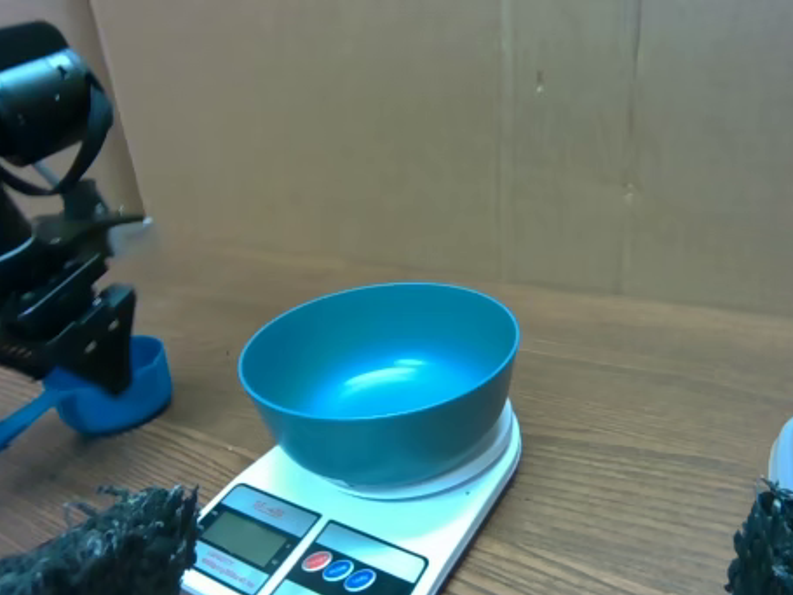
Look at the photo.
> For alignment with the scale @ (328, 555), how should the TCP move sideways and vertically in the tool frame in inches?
3.1 inches to the left, then 6.8 inches down.
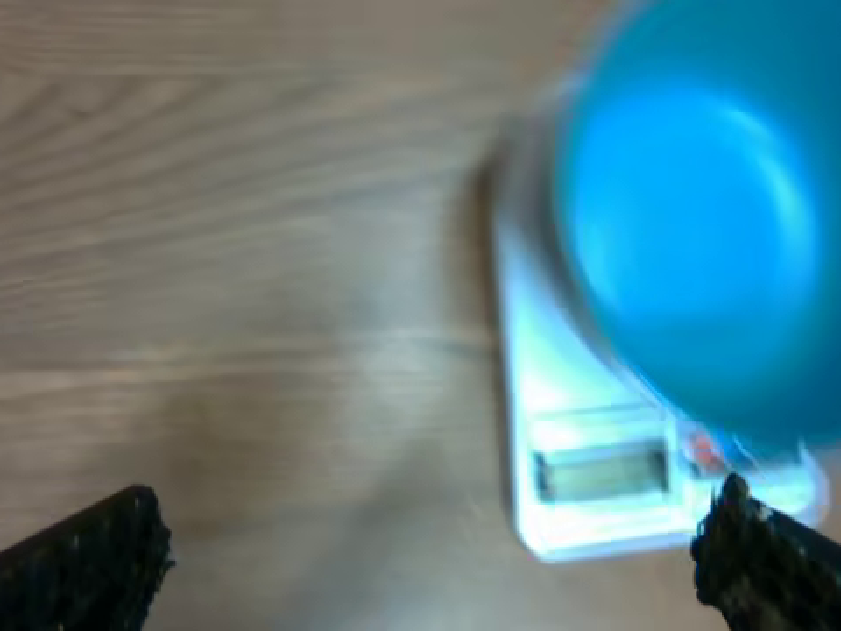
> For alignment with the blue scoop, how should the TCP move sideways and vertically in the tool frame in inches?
5.8 inches to the right, then 0.6 inches up.
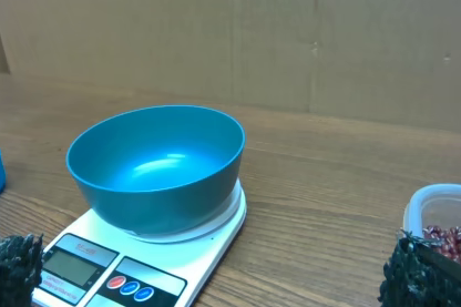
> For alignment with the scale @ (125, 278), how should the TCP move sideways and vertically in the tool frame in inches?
3.1 inches to the left, then 6.8 inches down.
